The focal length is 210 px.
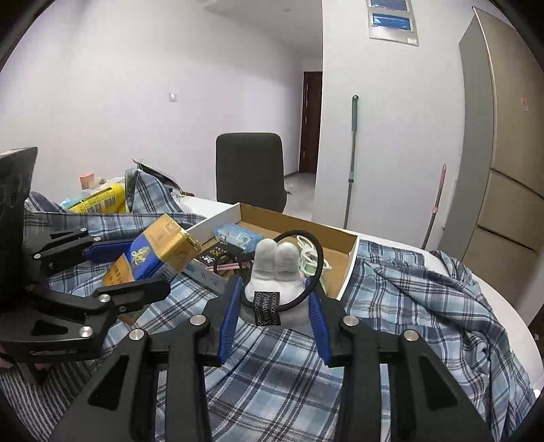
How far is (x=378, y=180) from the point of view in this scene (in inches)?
46.47

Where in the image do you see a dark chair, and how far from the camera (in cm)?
[250, 170], 109.3 cm

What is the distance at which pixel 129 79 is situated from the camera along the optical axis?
1.03m

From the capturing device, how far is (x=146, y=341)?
6.2 centimetres

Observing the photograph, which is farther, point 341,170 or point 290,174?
point 290,174

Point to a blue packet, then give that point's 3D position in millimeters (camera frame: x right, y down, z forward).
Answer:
(238, 236), at (-52, 16, 333)

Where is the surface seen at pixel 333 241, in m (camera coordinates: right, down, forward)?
(0.106, 0.025, 0.346)

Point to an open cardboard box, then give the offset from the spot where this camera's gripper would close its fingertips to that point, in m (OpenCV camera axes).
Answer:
[350,262], offset (0.107, 0.011, 0.137)

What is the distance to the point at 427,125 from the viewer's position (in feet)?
2.85

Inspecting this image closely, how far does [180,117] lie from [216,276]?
6.376 feet

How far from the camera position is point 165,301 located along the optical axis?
0.24 m

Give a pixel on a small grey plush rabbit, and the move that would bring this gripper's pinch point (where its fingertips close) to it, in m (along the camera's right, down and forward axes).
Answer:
(275,275), offset (0.002, -0.010, -0.016)

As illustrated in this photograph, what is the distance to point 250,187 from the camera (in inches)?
45.38

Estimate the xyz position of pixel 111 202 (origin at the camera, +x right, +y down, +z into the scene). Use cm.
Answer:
(-29.8, -4.6, 30.3)

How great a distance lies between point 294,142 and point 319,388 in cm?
410.5

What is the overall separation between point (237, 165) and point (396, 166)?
37.45 inches

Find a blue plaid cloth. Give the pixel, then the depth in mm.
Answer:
[425,296], 223 mm

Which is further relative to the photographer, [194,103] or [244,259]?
[194,103]

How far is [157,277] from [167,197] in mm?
289

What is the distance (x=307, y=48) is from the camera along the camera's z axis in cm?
260.3

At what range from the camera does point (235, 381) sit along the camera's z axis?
152 mm

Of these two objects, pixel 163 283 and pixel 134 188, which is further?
pixel 134 188

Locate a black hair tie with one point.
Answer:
(320, 258)
